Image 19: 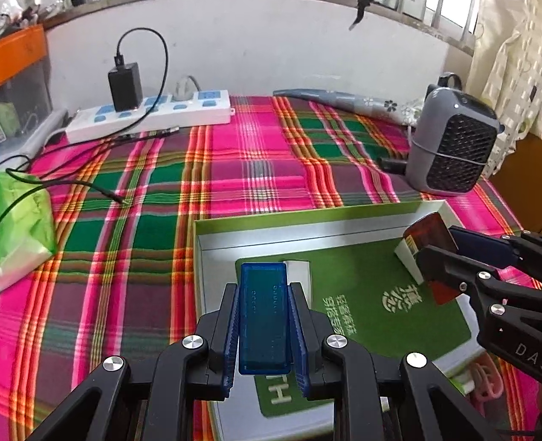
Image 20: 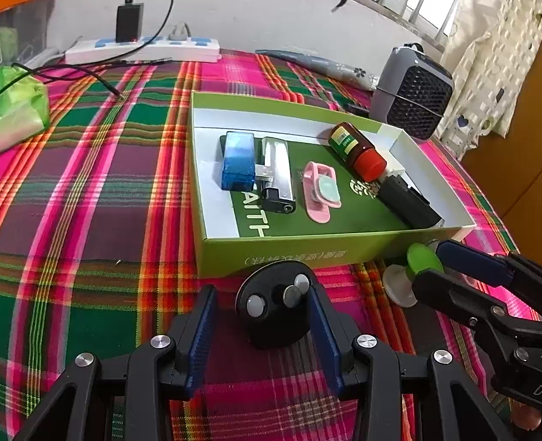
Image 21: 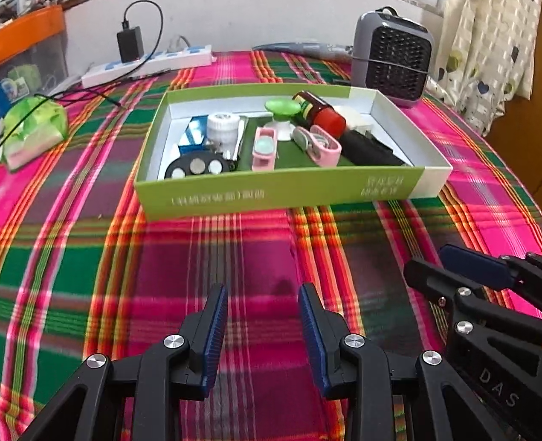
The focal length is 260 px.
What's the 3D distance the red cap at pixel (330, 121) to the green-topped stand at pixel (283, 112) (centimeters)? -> 4.3 cm
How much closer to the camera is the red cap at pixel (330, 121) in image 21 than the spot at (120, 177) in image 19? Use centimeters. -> 3.4 cm
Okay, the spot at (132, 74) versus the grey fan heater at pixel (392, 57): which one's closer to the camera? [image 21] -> the grey fan heater at pixel (392, 57)
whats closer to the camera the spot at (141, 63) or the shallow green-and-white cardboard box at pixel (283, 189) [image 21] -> the shallow green-and-white cardboard box at pixel (283, 189)
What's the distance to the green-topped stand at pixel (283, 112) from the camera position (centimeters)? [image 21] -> 21.5 cm
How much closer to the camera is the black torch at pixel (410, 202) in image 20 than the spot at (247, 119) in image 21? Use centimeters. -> 4.2 cm
